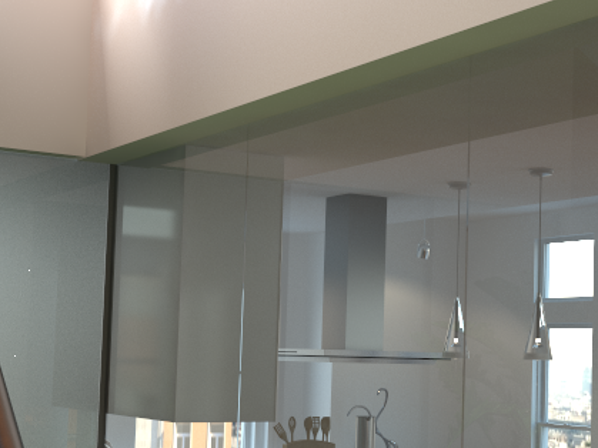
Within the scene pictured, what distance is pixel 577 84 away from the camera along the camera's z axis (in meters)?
2.70

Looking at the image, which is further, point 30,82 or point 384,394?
point 30,82

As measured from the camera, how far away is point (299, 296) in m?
3.73

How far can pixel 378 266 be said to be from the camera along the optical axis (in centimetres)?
335

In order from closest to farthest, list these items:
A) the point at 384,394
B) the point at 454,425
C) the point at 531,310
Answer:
1. the point at 531,310
2. the point at 454,425
3. the point at 384,394

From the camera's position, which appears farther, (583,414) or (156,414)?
(156,414)

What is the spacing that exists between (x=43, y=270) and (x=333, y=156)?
69.9 inches

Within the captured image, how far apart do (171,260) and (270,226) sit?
2.46ft

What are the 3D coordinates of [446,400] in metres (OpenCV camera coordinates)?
(0.36, 0.43, 3.04)

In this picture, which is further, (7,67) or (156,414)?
(7,67)

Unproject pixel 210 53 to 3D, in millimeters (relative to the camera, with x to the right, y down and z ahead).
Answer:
(-272, -534, 4050)

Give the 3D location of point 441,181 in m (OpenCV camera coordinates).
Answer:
(0.35, -0.10, 3.13)

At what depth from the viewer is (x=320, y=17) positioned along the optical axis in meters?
3.44

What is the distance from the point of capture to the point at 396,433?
3.22 m

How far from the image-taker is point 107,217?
5118mm

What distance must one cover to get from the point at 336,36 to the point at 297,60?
0.69 feet

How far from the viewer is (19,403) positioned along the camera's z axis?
490 cm

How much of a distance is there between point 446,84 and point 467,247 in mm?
427

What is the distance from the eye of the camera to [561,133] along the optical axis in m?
2.74

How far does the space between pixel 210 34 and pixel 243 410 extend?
118 cm

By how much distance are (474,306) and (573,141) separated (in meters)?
0.49

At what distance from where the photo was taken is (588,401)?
8.49 feet

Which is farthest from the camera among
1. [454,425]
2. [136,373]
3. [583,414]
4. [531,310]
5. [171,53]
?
[136,373]
